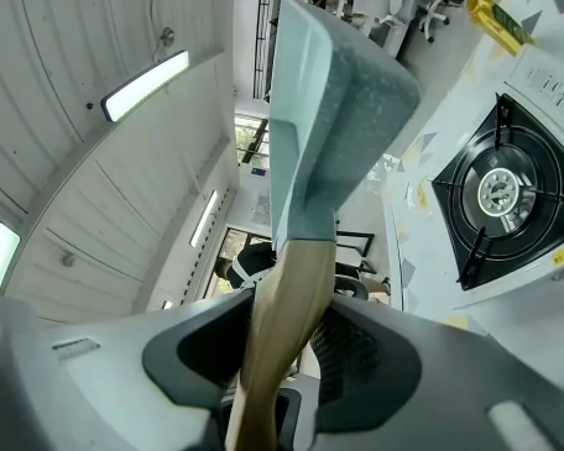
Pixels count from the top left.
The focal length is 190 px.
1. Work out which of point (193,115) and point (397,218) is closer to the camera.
Point (397,218), it seems.
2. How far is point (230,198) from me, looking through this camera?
It's 16.4 feet away.
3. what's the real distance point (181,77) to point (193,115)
~2.3 feet
